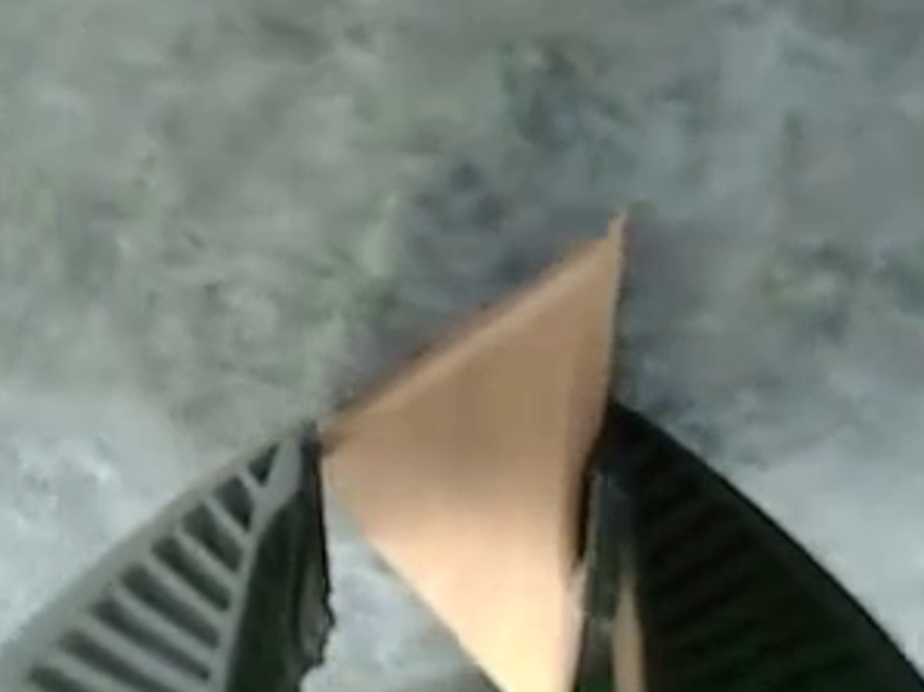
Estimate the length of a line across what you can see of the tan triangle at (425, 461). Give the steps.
True span: about 2.2 cm
Edge pixels: (324, 450), (583, 480)
Span in the image = sqrt((583 - 324)^2 + (480 - 450)^2) = 261 px
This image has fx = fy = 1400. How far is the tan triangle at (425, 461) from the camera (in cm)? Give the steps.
Depth = focal length * true span / span in the image = 1400 * 2.2 / 261 = 11.8 cm
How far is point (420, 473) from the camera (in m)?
0.118
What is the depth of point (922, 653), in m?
0.127
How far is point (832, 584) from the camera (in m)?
0.101
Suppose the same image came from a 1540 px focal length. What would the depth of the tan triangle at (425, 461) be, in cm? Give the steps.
Depth = focal length * true span / span in the image = 1540 * 2.2 / 261 = 13.0 cm
